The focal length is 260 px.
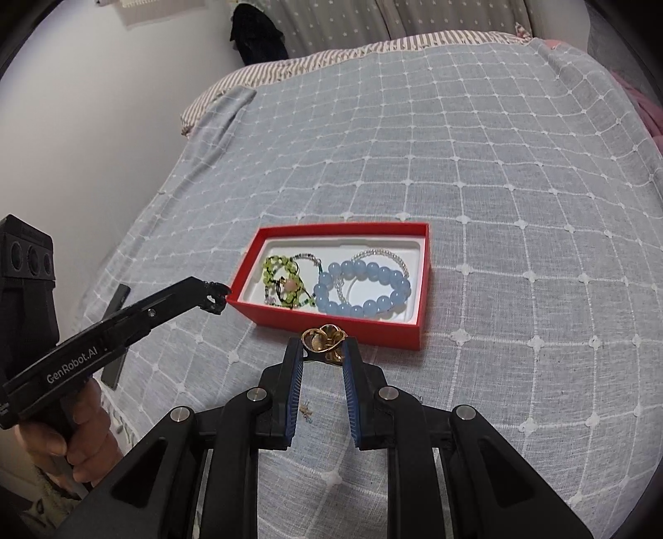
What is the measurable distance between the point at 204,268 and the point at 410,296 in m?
0.319

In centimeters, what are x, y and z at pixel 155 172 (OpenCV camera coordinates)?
(-114.5, -72.6, 133.6)

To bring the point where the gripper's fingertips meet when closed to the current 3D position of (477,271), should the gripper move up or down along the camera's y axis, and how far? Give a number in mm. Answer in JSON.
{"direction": "up", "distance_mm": 44}

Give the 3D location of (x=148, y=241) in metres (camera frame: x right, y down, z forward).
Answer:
(-0.479, -0.104, 0.568)

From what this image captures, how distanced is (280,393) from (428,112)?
23.44 inches

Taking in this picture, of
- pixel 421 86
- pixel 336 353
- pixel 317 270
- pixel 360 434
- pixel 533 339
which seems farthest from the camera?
pixel 421 86

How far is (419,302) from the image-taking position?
18.0 centimetres

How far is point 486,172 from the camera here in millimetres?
283

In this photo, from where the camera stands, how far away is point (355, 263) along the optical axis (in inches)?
8.57

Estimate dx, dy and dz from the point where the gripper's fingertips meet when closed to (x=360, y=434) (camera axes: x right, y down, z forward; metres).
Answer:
(0.010, 0.010, -0.064)

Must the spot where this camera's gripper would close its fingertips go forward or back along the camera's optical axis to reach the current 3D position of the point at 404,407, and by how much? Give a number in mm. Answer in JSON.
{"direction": "back", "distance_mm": 59}

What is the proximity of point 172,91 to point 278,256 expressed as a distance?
2.062 m

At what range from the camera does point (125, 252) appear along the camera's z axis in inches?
22.51

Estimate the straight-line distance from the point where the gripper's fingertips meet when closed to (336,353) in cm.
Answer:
0.6

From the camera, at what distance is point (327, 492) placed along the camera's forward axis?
148 mm

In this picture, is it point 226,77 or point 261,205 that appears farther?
point 226,77

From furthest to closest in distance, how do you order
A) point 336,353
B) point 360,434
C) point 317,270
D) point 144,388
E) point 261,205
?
point 261,205 → point 144,388 → point 317,270 → point 336,353 → point 360,434

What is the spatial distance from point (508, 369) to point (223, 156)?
0.862 metres

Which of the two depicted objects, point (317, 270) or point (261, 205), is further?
point (261, 205)

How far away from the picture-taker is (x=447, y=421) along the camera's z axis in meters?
0.066

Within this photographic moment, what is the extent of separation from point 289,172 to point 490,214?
0.360m

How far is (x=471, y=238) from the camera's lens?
237 millimetres

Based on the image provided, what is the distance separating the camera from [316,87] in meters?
0.661

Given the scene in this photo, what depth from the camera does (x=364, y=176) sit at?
1.184ft

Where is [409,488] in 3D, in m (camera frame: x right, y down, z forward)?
(0.019, 0.047, 0.041)

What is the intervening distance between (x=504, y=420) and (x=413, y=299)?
0.124 metres

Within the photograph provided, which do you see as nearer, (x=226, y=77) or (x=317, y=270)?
(x=317, y=270)
